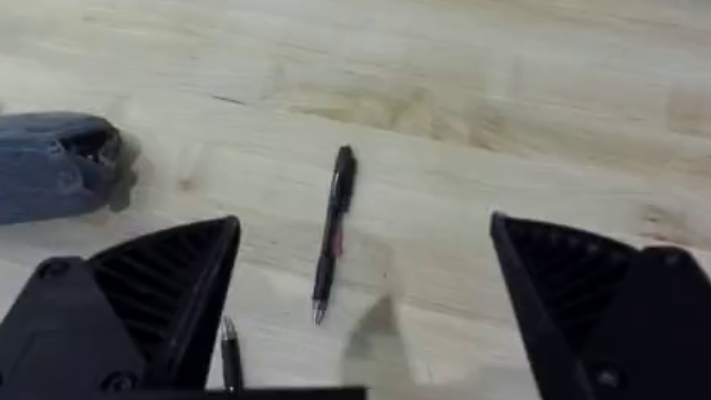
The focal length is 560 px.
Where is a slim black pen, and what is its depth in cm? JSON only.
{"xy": [345, 168], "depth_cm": 46.0}
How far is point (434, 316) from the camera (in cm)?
42.2
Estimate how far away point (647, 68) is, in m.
0.469
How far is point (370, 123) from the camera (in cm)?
47.9
